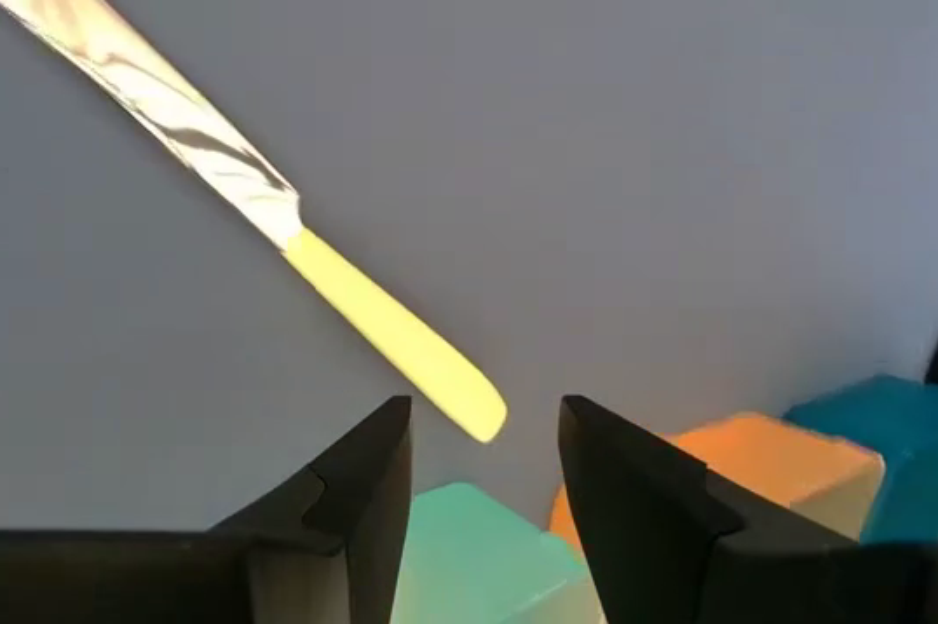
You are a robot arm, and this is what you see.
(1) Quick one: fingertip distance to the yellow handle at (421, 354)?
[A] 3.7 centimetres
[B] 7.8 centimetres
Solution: B
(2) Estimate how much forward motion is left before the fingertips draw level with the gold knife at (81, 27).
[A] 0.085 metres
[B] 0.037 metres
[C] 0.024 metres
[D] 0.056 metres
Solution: B
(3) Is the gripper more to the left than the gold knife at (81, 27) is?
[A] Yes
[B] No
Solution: B
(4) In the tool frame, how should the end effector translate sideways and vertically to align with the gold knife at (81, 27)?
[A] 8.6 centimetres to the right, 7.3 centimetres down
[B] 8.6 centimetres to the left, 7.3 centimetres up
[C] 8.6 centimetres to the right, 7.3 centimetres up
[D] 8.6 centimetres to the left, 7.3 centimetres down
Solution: B
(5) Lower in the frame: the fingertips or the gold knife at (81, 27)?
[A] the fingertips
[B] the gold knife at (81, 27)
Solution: A
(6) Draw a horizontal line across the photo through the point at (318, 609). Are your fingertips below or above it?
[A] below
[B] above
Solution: B
